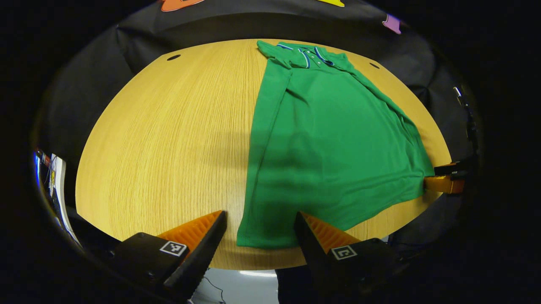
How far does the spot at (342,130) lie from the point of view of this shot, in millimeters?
~170 millimeters.
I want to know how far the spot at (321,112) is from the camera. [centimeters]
~17.7 centimeters.
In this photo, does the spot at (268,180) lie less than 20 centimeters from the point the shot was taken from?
Yes.
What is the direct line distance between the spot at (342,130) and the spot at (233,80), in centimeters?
~20.5 centimeters.
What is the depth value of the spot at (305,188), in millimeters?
~138 millimeters.
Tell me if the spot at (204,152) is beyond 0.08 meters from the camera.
Yes.
